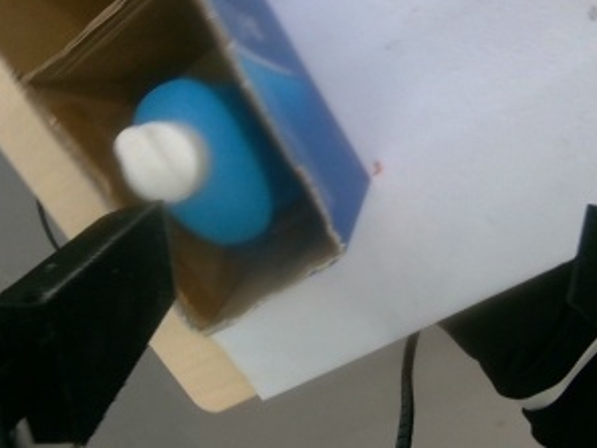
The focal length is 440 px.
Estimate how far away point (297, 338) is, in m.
0.414
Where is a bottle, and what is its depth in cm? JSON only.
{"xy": [202, 164], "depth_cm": 18.0}
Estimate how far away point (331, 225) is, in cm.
20.1
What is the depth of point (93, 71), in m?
0.235
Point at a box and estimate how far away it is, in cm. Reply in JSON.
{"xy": [99, 29], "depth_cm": 19.8}
